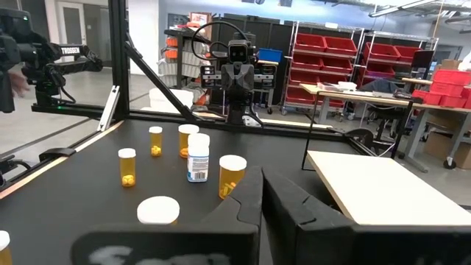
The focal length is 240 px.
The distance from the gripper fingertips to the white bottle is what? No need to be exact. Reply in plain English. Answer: The distance from the fingertips to the white bottle is 34 centimeters.
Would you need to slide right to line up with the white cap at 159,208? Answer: no
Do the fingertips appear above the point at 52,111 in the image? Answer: No.
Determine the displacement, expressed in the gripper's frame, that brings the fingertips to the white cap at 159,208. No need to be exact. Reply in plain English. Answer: The TCP reaches the white cap at 159,208 after a tool-frame translation of 10 centimeters left, 12 centimeters down and 12 centimeters forward.
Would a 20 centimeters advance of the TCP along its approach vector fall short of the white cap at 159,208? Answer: no
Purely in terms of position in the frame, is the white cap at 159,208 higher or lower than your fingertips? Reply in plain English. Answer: In the frame, the white cap at 159,208 appears lower than the fingertips.
